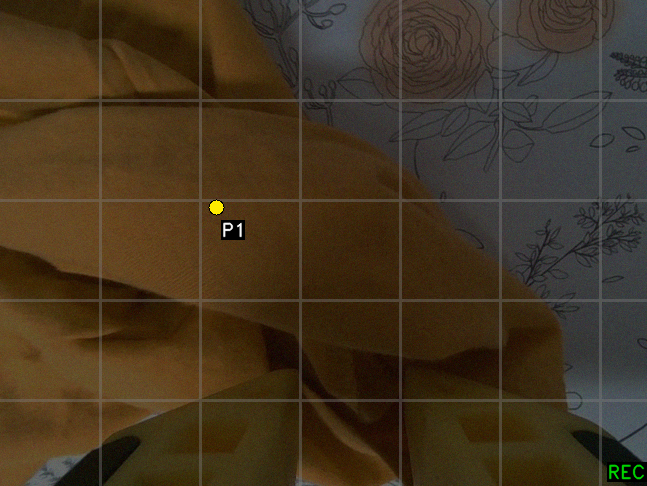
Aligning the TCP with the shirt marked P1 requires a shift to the left.
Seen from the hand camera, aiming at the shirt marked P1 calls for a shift up.
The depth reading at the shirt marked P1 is eight centimetres.
